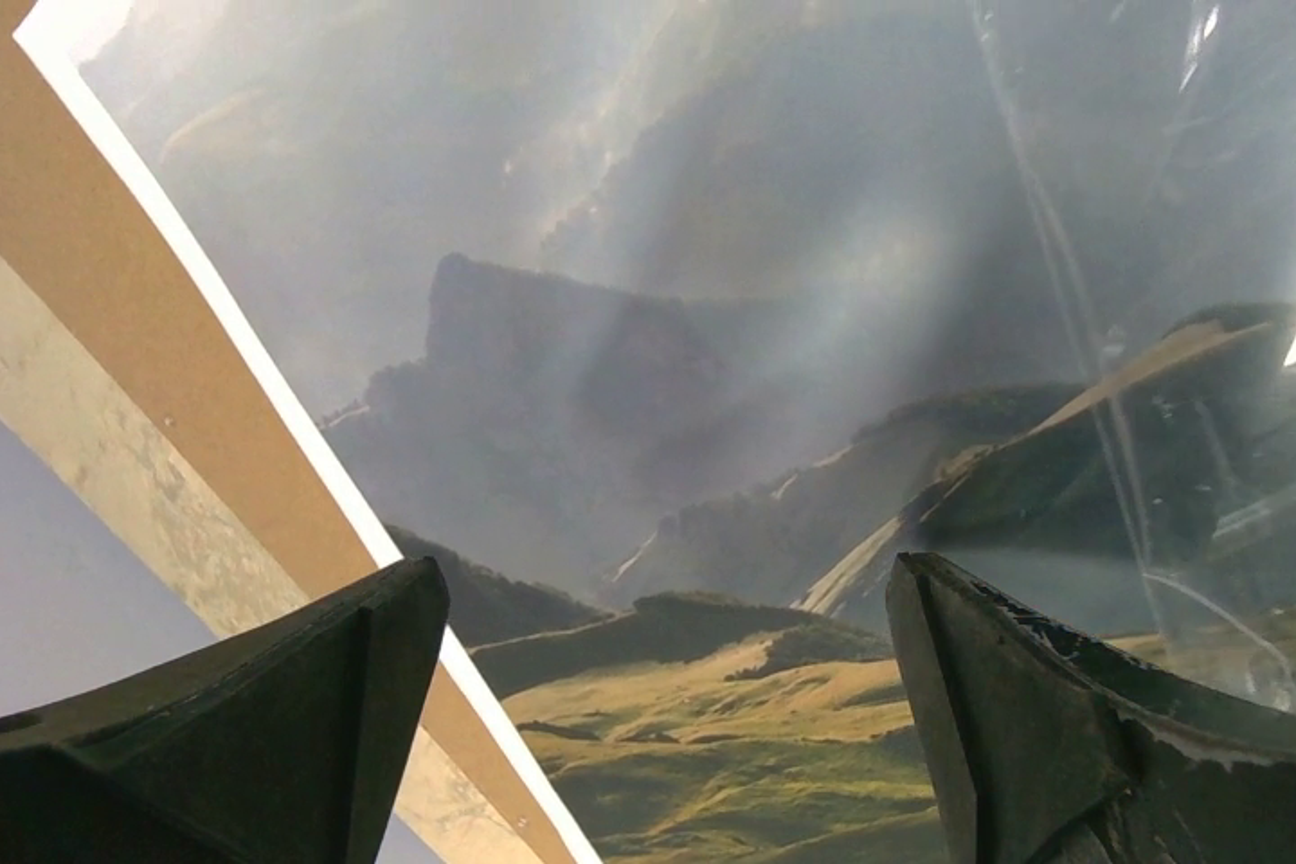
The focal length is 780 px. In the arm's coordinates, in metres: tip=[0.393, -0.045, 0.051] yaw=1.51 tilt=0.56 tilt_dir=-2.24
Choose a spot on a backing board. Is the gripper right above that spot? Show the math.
Backing board: pixel (152, 360)
Spot straight below the gripper: (736, 493)
Offset right in the picture ≈ -0.210 m
Offset up in the picture ≈ -0.009 m (measured in the arm's xy plane; from this camera angle, the point appears above the landing spot)
Picture right, in the arm's axes = (cos(yaw), sin(yaw)) = (cos(1.51), sin(1.51)) = (0.061, 0.998)
Picture up, in the arm's axes = (-sin(yaw), cos(yaw)) = (-0.998, 0.061)
Move = offset right × picture right + offset up × picture up = -0.210 × (0.061, 0.998) + (-0.009) × (-0.998, 0.061) = (-0.004, -0.210) m
Target = tip + move = (0.393, -0.045) + (-0.004, -0.210) = (0.389, -0.255) m
Length of the move = √((-0.004)² + (-0.210)²) = 0.210 m
Lined up (within 0.02 m)? 0.210 ≥ 0.02, so no
